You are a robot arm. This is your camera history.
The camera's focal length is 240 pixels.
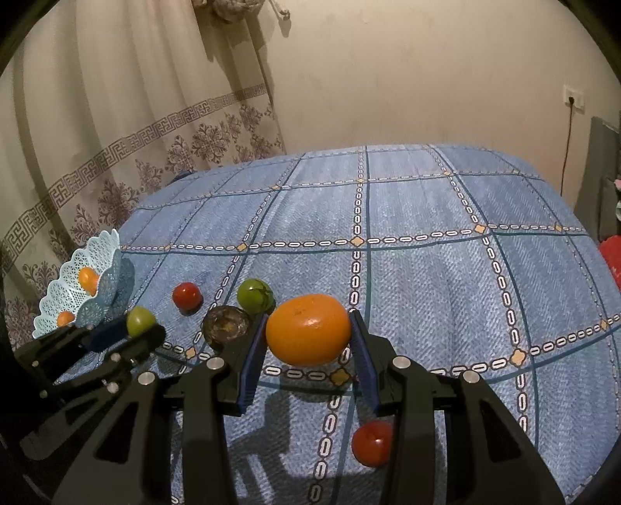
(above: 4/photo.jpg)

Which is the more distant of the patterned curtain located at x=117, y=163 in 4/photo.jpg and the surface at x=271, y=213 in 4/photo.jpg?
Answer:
patterned curtain located at x=117, y=163 in 4/photo.jpg
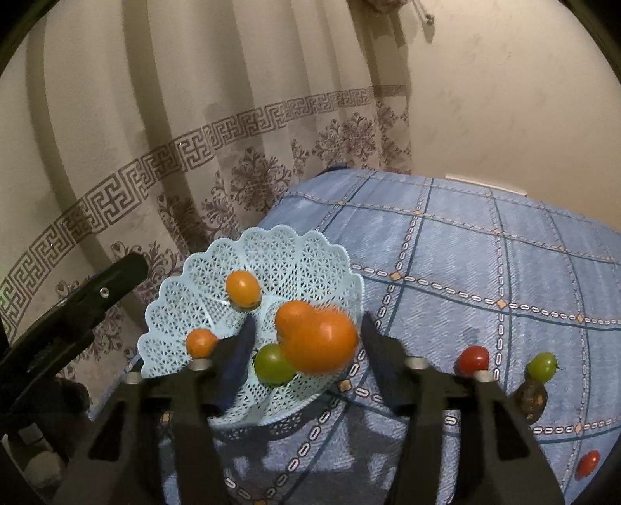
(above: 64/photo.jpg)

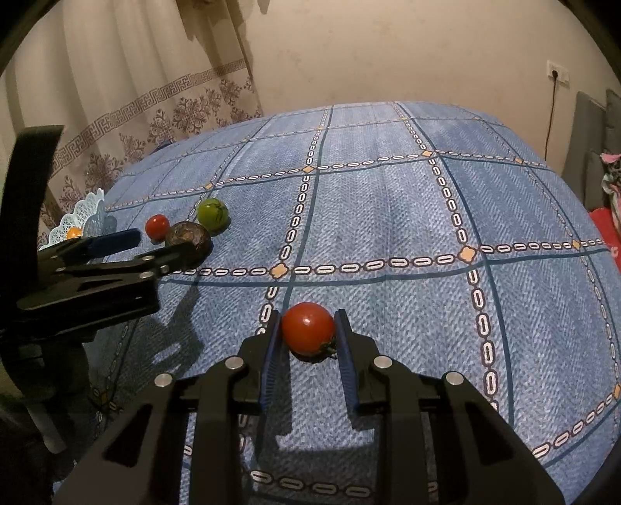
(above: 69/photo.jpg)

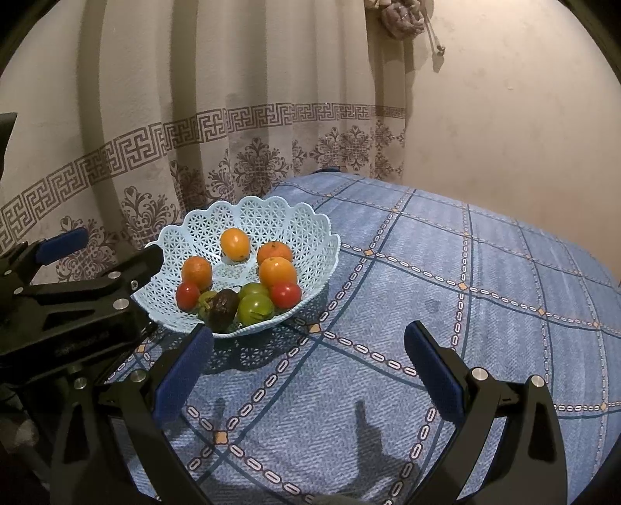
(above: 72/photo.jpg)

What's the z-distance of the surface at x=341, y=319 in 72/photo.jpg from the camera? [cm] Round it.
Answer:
22
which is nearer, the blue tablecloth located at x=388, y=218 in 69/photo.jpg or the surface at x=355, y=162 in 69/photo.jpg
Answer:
blue tablecloth located at x=388, y=218 in 69/photo.jpg
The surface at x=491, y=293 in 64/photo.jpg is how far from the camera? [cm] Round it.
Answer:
20
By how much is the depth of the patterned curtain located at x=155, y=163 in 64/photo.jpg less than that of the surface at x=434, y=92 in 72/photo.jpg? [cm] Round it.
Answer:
47
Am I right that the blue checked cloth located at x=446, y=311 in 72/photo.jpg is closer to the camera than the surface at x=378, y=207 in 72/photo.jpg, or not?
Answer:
Yes.
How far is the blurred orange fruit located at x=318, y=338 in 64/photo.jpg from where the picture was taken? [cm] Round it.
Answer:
13
